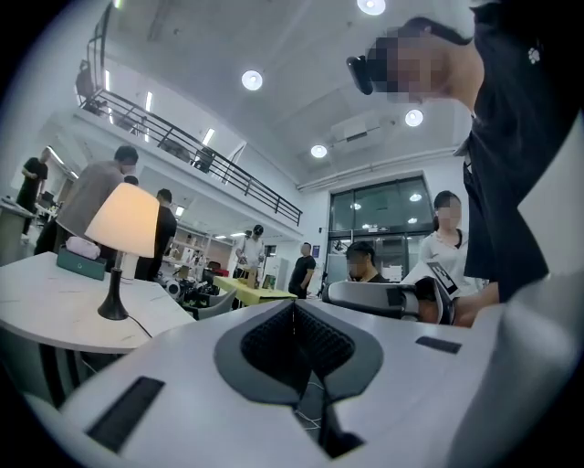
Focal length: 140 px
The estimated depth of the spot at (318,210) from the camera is 5.3 m.
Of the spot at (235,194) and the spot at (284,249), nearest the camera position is the spot at (235,194).
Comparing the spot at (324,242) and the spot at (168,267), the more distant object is the spot at (324,242).
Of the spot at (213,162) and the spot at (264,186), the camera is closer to the spot at (213,162).
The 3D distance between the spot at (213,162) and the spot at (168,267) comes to 3.0 m.
